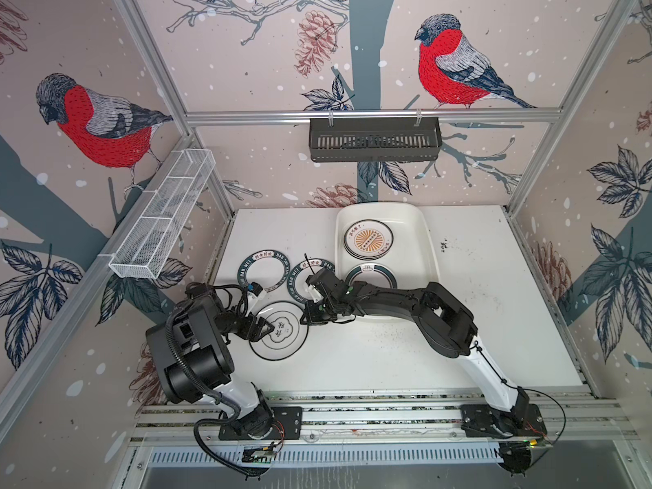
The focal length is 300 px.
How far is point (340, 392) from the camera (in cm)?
81.7
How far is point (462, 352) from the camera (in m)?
0.566
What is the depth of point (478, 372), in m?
0.599
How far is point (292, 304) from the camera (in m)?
0.949
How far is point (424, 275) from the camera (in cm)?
102.7
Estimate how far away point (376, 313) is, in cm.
67.8
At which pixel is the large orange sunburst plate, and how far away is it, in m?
(365, 240), 1.103 m
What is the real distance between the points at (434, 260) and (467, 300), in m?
0.170
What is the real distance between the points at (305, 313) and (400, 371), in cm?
31.9
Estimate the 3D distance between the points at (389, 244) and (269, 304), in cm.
46.0
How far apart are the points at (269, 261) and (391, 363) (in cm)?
54.5
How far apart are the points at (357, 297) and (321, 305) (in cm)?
15.8
